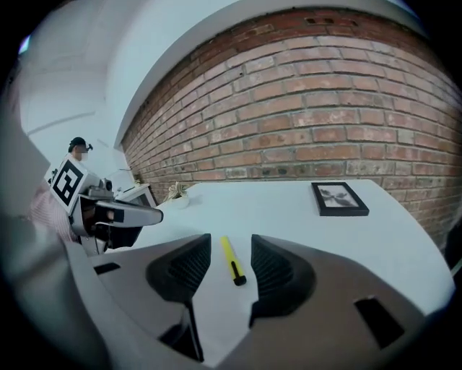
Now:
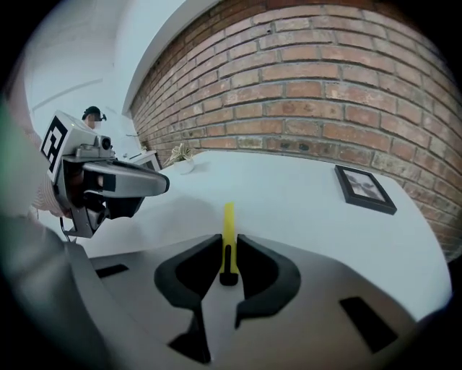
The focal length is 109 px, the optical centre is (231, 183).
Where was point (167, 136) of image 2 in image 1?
[160, 171]
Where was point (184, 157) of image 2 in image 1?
[180, 194]
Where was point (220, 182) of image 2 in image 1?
[214, 214]
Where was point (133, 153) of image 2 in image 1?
[127, 187]
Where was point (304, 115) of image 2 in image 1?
[278, 145]
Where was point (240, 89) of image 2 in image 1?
[222, 129]
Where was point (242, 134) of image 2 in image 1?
[228, 167]
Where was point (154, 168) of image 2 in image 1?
[148, 200]
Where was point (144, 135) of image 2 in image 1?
[136, 169]
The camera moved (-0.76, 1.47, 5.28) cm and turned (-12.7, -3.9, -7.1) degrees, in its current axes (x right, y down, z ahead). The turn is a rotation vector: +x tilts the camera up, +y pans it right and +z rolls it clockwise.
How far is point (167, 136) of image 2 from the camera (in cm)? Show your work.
Match in image 1: (160, 171)
Lens distortion: too large to triangulate
Depth ≈ 74.1 cm
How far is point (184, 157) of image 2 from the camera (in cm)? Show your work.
Match in image 1: (180, 194)
Lens distortion: small
Without the rotation = (180, 194) rotated by (12.7, 3.9, 7.1) degrees = (189, 164)
Parallax in y = 164 − 157 = 7 px, too small to triangulate
Depth ≈ 29.7 cm
